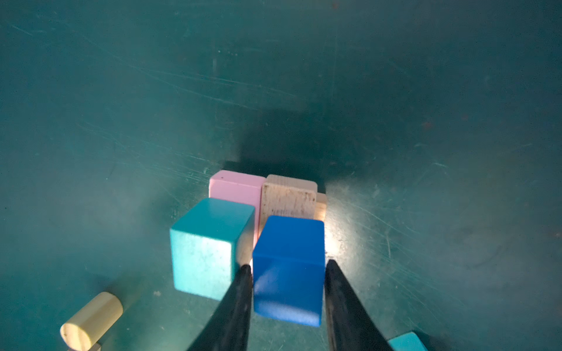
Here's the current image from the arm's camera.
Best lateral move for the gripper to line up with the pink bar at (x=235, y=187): left.
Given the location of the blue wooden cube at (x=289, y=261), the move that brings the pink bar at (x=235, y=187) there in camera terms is 2.8 cm right, 2.2 cm down and 3.2 cm back.
